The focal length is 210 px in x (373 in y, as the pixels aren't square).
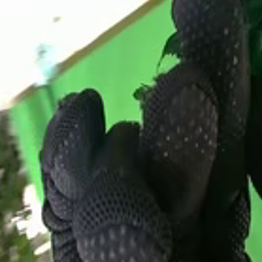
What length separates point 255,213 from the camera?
1.26 metres

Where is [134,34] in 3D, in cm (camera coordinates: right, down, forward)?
(2.6, -33.3, 132.0)

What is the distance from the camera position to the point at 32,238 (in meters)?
2.92

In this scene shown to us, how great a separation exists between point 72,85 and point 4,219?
1.95 m

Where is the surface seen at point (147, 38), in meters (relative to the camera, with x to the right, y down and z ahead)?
(0.107, -0.320, 1.314)

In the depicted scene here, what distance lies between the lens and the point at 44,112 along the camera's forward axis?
1.39 metres

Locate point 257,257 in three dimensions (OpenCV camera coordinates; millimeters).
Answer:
(808, 456, 1273)

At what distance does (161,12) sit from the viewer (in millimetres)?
1297

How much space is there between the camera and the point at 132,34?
1321 millimetres

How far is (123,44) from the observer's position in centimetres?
132.7

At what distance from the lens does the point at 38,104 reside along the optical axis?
1384 mm

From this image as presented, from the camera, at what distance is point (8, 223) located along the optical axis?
109.35 inches

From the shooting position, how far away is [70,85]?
135.5cm
